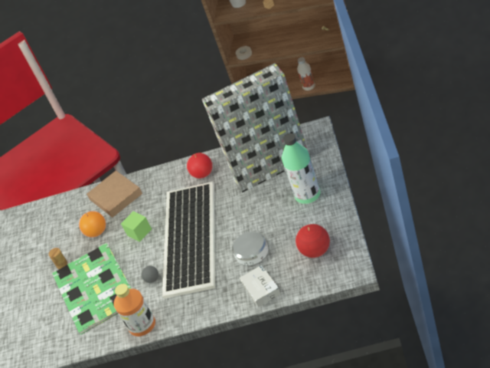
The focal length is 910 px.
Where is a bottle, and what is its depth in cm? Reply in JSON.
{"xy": [134, 310], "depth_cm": 207.9}
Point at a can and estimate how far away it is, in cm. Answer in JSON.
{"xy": [249, 248], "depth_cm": 219.2}
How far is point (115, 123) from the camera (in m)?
4.139
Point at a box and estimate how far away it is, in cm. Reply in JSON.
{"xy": [259, 286], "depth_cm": 211.2}
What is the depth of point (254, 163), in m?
2.342
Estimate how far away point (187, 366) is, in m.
3.076
